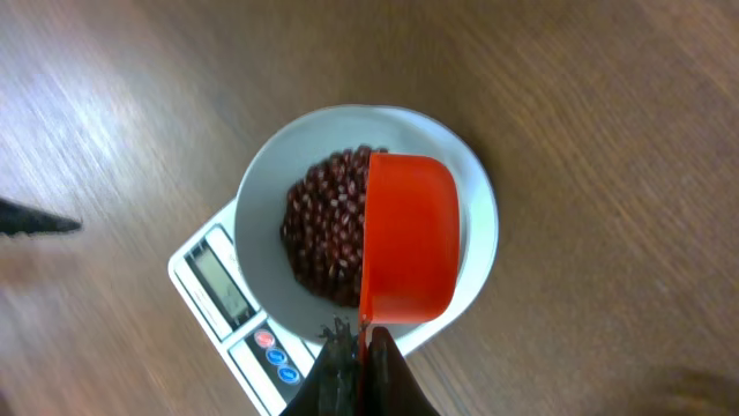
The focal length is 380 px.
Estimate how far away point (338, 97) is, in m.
0.280
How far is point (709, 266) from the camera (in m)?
0.232
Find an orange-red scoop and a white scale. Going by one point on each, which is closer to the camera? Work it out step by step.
Orange-red scoop: pixel (410, 237), depth ≈ 9.9 cm
White scale: pixel (214, 283), depth ≈ 26.8 cm
Depths: 9.9 < 26.8
Answer: orange-red scoop
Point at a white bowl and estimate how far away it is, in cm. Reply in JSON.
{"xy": [265, 172], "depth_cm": 20.5}
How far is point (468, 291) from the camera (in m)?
0.224
